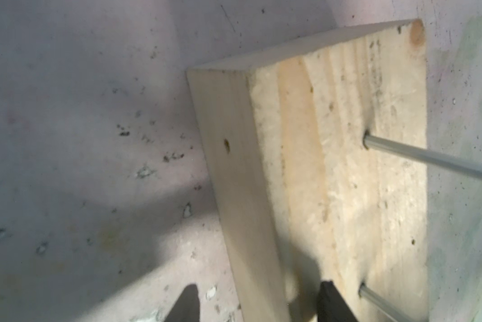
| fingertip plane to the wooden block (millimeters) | 8 |
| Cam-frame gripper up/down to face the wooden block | up |
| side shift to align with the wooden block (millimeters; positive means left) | -19 |
